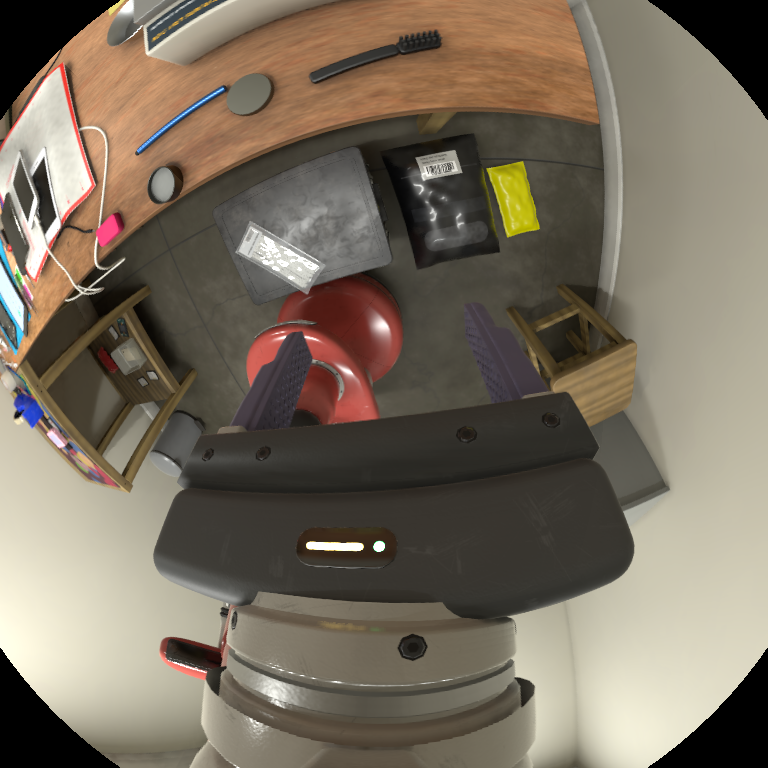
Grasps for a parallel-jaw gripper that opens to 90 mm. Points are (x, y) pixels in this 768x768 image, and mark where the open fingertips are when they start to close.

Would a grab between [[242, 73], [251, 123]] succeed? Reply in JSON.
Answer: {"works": true}

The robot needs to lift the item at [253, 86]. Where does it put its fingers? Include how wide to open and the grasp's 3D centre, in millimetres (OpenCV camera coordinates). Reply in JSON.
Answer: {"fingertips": [[230, 124], [275, 67]], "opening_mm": 65, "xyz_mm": [-112, -244, 126]}

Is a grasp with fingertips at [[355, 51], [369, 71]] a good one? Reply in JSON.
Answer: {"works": true}

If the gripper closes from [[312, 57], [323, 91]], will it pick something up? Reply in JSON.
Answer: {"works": false, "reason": "off_balance"}

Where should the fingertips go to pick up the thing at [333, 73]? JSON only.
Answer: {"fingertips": [[390, 31], [406, 69]]}

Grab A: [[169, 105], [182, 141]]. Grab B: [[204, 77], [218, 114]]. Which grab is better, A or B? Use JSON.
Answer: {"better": "A", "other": "off_balance"}

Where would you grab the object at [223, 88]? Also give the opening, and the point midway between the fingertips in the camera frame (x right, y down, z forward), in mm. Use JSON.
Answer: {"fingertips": [[174, 105], [179, 140]], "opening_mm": 43, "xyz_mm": [-195, -246, 126]}

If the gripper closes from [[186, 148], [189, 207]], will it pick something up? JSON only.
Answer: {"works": false, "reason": "slips"}

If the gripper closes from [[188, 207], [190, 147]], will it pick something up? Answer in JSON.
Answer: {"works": false, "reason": "slips"}

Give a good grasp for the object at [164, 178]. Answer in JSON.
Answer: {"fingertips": [[167, 212], [168, 155]]}

